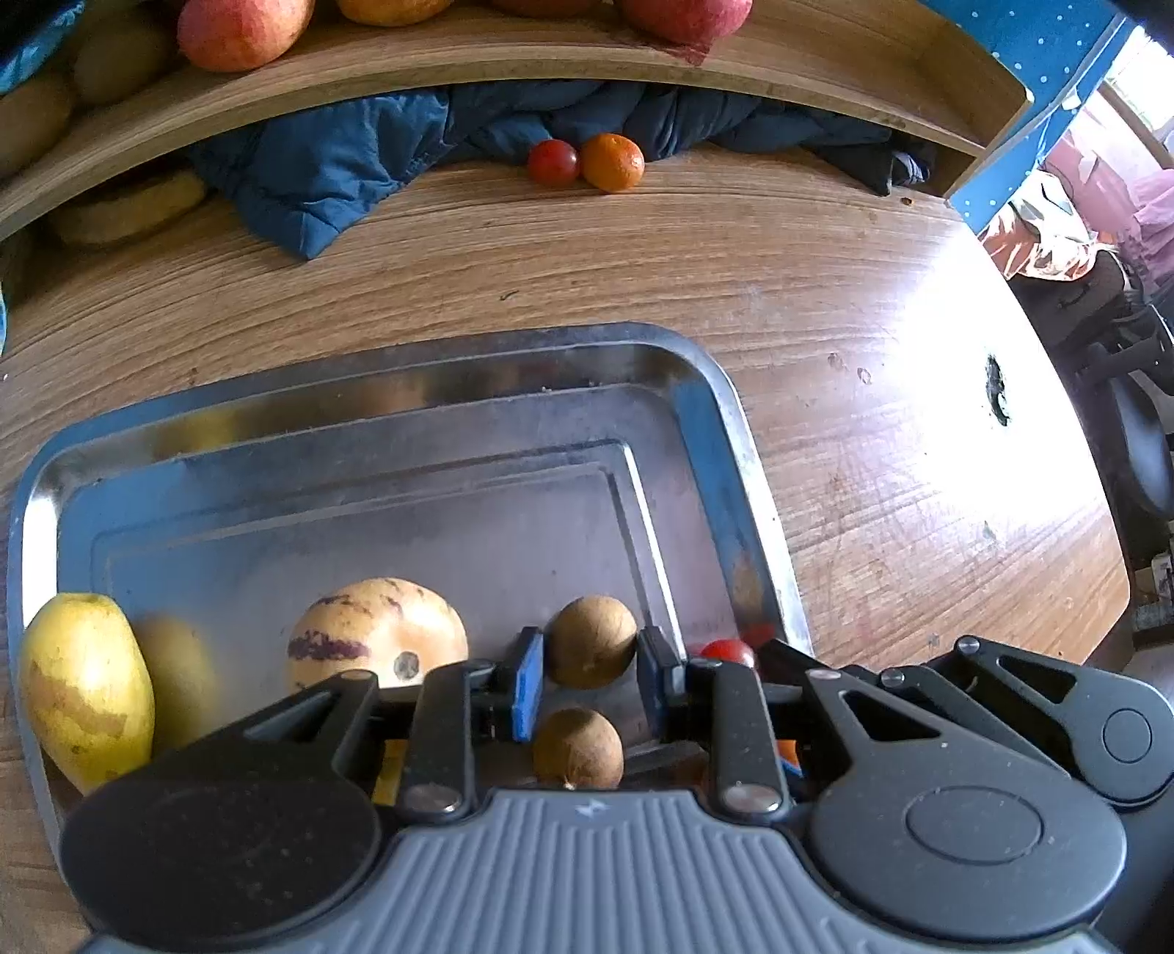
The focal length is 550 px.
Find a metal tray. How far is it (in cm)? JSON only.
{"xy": [412, 366], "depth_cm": 17.7}
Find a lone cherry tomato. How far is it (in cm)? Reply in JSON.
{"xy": [552, 161], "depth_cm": 22.0}
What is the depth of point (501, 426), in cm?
19.2
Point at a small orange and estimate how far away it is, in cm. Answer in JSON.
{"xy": [613, 161], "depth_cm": 22.2}
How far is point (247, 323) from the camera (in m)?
0.18
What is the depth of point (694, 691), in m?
0.10
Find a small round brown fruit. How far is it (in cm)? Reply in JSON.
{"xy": [591, 641], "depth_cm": 14.2}
